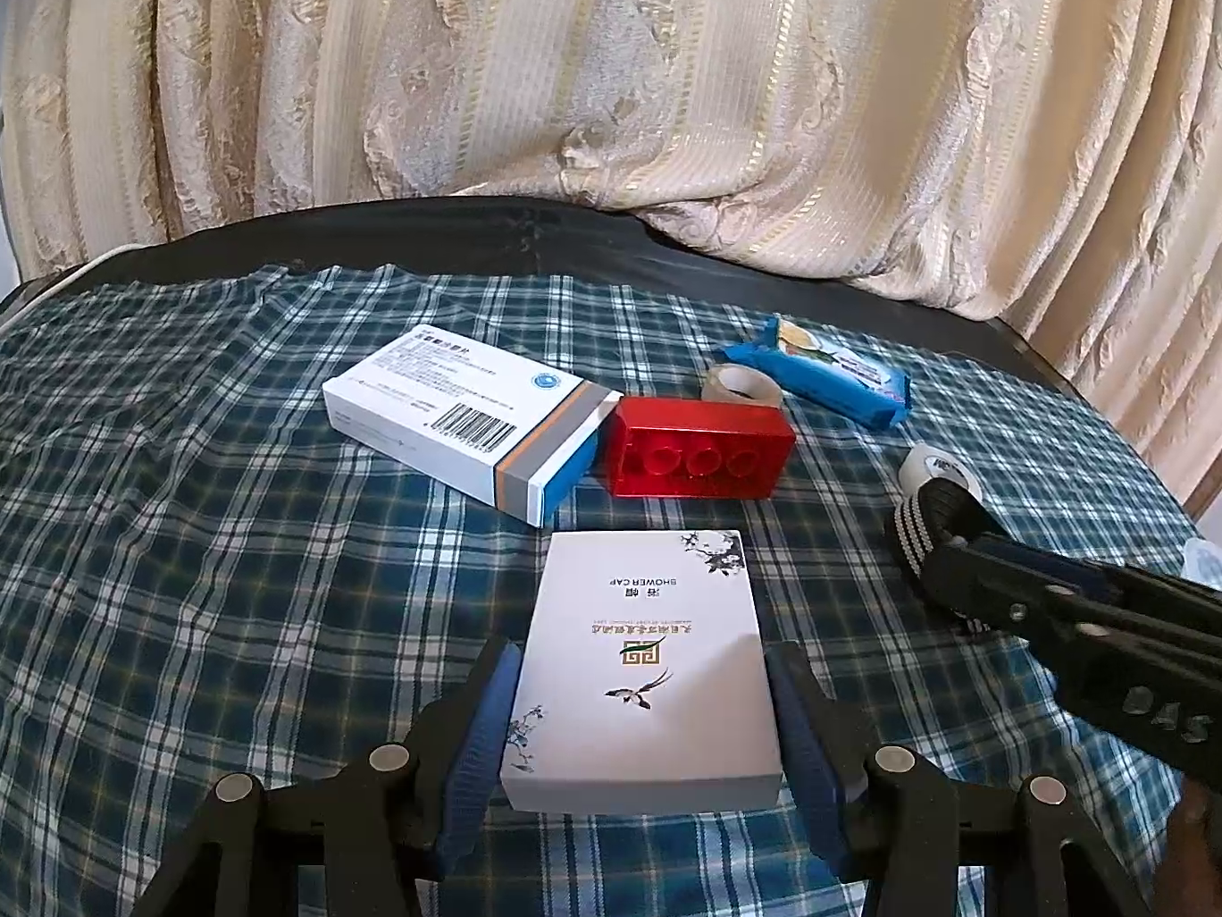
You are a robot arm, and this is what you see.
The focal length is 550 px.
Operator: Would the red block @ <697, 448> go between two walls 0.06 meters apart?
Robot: yes
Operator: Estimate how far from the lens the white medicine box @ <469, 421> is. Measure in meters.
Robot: 0.181 meters
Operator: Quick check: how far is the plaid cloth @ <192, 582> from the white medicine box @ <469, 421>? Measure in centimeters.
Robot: 11.1 centimeters
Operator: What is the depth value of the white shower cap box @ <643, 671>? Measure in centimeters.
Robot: 11.7 centimeters
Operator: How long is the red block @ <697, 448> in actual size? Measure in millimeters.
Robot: 70 millimeters
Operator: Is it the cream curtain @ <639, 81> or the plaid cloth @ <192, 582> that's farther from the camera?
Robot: the cream curtain
